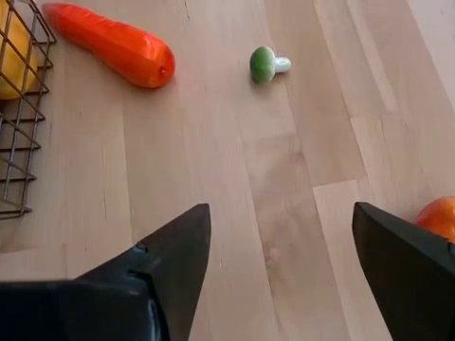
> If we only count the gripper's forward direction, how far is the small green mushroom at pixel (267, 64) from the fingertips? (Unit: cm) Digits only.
17.3
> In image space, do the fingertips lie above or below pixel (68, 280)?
above
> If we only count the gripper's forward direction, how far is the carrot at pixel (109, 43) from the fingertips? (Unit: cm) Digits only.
17.6
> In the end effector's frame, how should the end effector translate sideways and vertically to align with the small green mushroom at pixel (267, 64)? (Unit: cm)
right 0.4 and up 4.9
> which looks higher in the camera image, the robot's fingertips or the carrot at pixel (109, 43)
the carrot at pixel (109, 43)
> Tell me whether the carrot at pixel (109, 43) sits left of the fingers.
yes
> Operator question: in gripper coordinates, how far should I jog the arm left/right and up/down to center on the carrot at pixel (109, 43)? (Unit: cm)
left 12.6 and up 6.6
